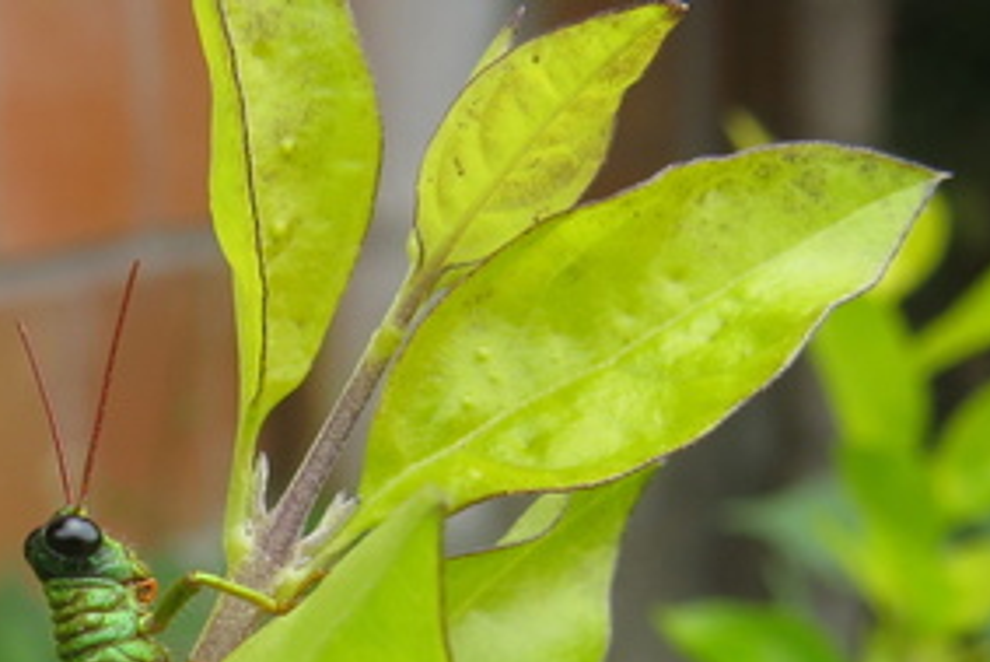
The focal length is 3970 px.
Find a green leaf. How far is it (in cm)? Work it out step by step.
Pixel: (631, 320)
Endpoints: (365, 474), (932, 173)
Size in the image = sqrt((932 - 365)**2 + (474 - 173)**2) = 642 px
Actual size ~ 3.7 cm
Depth = focal length * actual size / size in the image = 3970 * 3.7 / 642 = 22.9 cm
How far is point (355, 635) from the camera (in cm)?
20.4
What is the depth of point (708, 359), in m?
0.226
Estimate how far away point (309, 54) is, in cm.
23.5
